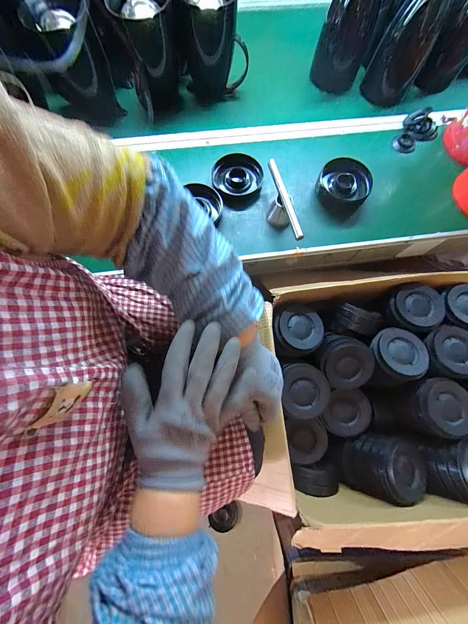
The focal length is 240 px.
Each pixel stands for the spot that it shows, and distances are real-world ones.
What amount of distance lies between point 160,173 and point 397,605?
0.93 metres

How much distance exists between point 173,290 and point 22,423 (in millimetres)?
164

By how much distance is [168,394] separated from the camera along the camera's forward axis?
236 mm

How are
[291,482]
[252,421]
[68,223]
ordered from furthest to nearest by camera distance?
[291,482], [252,421], [68,223]

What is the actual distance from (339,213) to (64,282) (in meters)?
0.59

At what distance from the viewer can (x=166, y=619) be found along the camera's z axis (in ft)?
0.58

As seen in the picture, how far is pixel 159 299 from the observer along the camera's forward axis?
0.40 meters

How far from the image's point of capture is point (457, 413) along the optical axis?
1.706 feet

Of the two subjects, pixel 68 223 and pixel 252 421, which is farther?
pixel 252 421

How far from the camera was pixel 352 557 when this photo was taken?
72.2cm

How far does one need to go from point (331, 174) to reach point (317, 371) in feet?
1.54

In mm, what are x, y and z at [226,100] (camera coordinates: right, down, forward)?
(-21, -621, 704)

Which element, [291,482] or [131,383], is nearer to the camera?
[131,383]

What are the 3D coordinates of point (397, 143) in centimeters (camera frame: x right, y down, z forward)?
(44.6, -45.8, 65.5)

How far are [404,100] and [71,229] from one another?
995mm

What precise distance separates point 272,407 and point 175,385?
0.461 feet

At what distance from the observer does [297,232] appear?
49.9 centimetres

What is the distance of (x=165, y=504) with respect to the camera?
219 mm

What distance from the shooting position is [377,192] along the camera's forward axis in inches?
25.90

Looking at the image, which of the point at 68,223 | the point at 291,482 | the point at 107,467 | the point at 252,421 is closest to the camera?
the point at 68,223

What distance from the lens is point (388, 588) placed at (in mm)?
551

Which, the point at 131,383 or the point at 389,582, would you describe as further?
the point at 389,582

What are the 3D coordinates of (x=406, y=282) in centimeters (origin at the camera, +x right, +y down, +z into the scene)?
(43.0, -7.4, 59.8)
